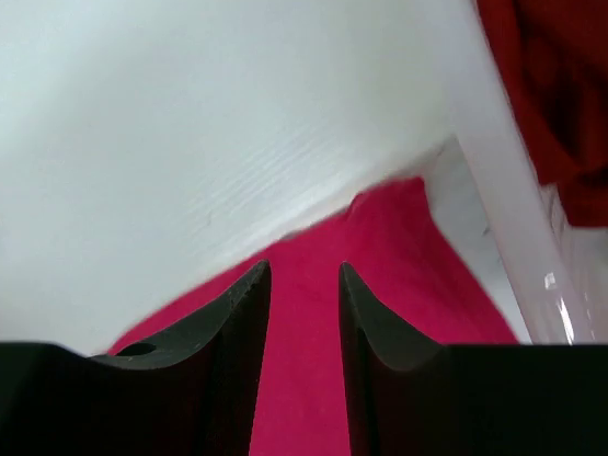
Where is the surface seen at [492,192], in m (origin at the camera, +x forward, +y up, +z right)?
(0.112, 0.010, 0.050)

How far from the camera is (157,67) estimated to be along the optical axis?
0.251m

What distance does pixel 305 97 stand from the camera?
0.742ft

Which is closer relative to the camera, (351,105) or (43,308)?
(351,105)

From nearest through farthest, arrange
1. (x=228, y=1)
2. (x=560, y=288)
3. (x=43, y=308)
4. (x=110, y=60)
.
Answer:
(x=560, y=288), (x=228, y=1), (x=110, y=60), (x=43, y=308)

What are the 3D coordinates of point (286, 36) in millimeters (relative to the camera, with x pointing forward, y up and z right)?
(225, 101, -9)

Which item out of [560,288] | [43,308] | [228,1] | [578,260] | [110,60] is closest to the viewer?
[560,288]

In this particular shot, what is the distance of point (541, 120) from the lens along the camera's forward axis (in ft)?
0.382

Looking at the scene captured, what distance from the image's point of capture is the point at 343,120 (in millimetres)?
222

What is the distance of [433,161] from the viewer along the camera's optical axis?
210mm

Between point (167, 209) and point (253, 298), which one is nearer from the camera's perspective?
point (253, 298)

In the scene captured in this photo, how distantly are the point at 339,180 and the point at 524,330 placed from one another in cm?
12.0

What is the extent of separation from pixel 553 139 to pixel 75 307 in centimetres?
30.0

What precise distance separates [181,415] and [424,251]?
6.86 inches

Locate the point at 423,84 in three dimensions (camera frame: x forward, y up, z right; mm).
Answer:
(207, 70, 59)

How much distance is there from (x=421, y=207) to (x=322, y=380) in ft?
0.369

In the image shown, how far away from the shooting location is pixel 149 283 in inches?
10.83

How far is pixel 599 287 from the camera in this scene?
0.638 ft

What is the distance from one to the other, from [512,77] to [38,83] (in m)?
0.287

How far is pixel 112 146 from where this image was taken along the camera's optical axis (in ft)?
0.883

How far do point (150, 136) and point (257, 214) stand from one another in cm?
8.2

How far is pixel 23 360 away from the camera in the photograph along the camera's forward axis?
0.118ft

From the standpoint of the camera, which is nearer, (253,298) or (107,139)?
(253,298)
